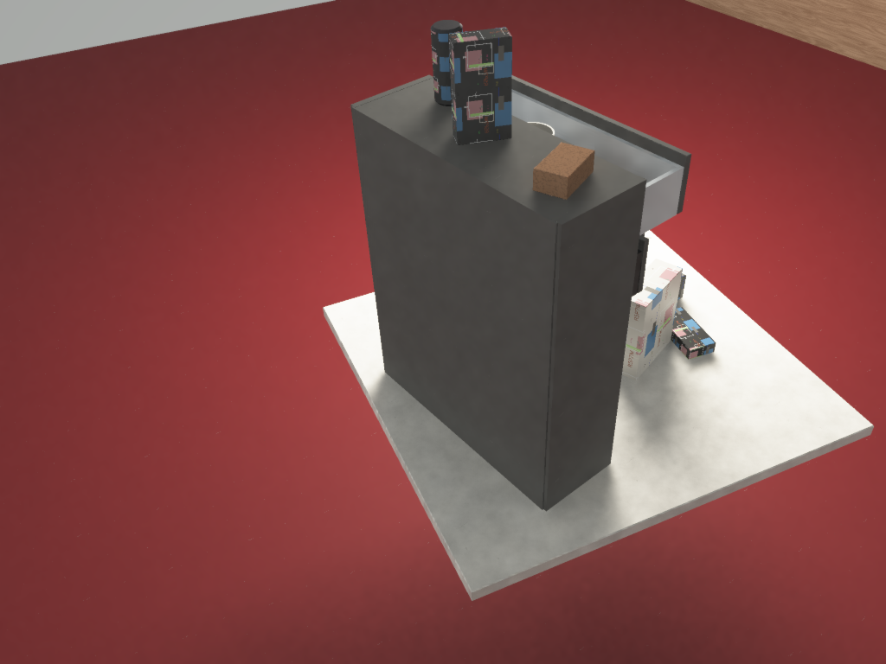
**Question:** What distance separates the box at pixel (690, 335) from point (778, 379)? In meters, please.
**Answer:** 0.21

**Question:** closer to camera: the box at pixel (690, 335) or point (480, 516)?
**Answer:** point (480, 516)

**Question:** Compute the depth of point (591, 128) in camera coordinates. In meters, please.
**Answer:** 1.45

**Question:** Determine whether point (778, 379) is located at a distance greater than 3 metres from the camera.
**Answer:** no

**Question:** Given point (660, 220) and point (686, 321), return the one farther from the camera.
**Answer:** point (686, 321)

